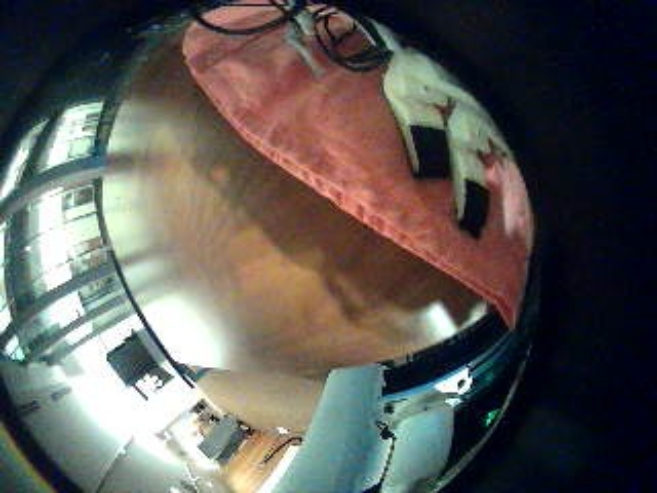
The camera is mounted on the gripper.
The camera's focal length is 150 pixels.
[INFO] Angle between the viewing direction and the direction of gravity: 14 degrees
